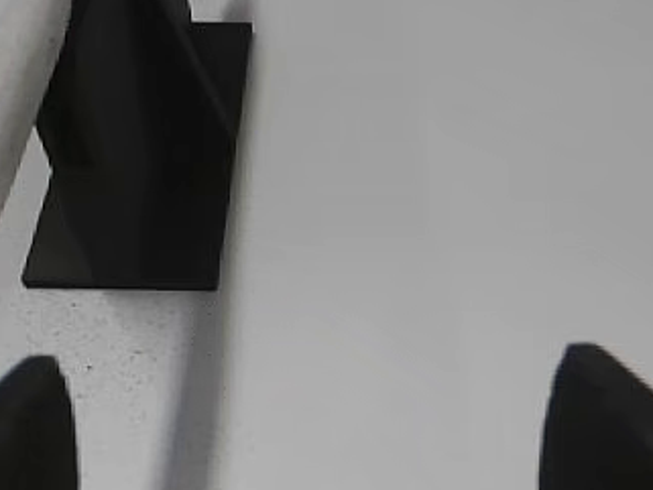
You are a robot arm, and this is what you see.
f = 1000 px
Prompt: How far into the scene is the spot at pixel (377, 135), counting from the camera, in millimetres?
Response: That's 439 millimetres.

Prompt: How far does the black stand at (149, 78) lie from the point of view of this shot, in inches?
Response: I'd say 15.3 inches.

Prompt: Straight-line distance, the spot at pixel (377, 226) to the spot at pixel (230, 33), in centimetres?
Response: 13.6 centimetres

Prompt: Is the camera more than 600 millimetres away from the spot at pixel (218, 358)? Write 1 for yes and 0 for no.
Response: 0

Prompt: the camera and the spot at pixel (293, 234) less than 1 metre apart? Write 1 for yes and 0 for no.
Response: 1

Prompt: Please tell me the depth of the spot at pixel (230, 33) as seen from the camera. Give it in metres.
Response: About 0.479 metres from the camera.

